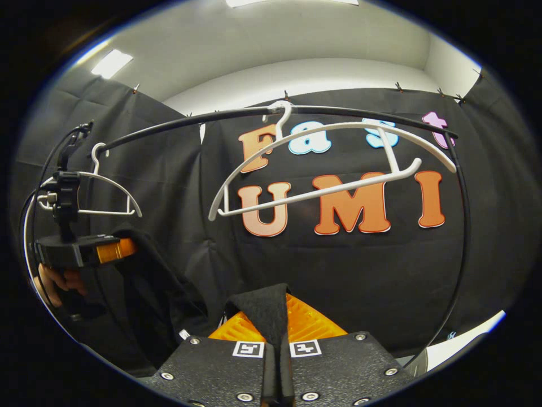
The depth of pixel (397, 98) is 73.6 cm.
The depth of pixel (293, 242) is 93.4 cm.
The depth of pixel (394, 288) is 65.6 cm.
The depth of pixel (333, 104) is 92.4 cm.
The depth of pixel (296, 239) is 93.0 cm.
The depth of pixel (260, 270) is 98.6 cm.
